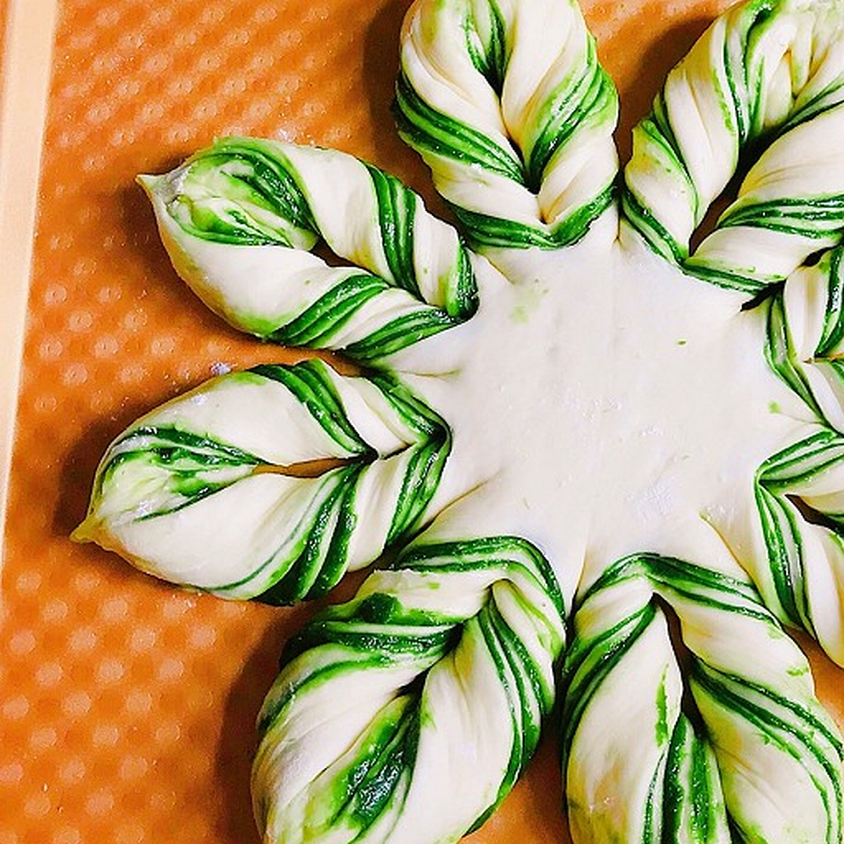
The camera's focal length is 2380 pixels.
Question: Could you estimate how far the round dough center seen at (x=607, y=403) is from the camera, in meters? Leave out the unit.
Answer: 0.703

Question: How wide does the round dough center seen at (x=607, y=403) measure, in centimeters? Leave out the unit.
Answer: 10.3

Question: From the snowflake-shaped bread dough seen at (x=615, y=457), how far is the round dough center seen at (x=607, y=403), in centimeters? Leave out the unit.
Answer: 1.7

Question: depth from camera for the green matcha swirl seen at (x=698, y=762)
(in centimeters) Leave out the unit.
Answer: 66.0

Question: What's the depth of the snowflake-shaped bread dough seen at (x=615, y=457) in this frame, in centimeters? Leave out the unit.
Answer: 69.8

